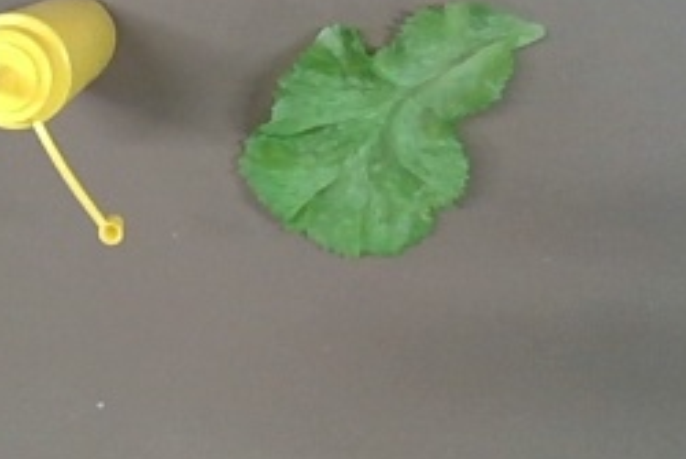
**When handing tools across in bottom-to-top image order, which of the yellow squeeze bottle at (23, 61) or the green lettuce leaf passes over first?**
the green lettuce leaf

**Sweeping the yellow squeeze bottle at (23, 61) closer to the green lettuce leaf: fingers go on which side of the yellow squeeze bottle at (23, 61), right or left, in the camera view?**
left

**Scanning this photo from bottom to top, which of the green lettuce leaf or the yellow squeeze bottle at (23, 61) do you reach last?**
the yellow squeeze bottle

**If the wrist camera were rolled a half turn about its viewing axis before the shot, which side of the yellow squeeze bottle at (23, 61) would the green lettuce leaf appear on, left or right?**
left

